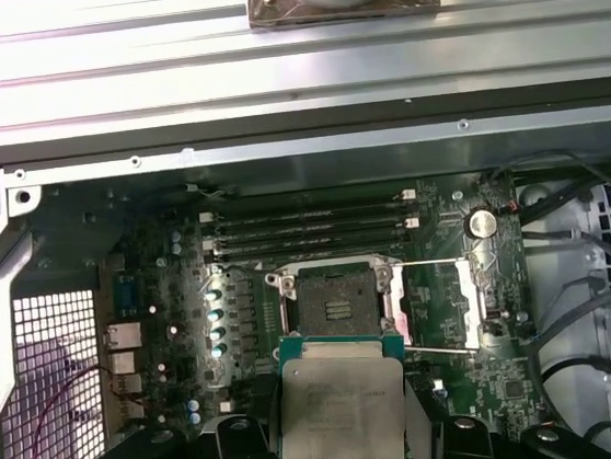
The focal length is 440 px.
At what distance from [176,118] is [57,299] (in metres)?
0.174

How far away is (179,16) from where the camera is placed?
368 millimetres

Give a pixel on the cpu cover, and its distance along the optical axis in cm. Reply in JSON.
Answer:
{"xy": [468, 308], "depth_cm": 31.9}

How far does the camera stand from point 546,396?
0.306 m

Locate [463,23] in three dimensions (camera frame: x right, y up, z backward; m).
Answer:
(0.132, 0.172, -0.356)

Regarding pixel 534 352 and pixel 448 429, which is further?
pixel 534 352

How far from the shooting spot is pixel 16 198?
0.616 feet

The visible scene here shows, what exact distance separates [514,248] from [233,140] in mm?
237

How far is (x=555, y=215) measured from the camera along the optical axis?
0.337 meters

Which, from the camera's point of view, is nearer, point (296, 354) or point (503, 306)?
point (296, 354)

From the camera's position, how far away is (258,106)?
0.362 m

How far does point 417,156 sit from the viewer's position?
0.835 ft

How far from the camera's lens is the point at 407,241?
32.3 centimetres

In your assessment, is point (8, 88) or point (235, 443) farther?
point (8, 88)

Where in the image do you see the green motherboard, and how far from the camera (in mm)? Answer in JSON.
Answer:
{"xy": [164, 319], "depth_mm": 327}

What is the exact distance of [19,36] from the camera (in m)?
0.368

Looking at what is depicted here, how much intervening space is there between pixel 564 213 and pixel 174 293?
0.309 meters

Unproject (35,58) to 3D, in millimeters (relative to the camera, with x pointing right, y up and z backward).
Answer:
(-228, 144, -367)

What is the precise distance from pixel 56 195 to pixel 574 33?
0.395 m
